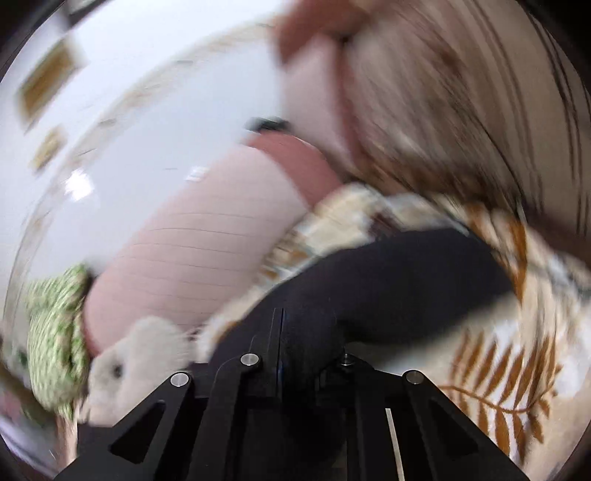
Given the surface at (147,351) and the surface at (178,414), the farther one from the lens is the surface at (147,351).
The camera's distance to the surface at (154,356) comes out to 26.1 centimeters.
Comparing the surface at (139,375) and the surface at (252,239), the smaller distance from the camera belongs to the surface at (139,375).
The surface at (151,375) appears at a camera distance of 23.7 centimeters.
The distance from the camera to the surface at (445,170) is 27.0 centimeters.
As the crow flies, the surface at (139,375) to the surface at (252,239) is 30.6 centimeters.
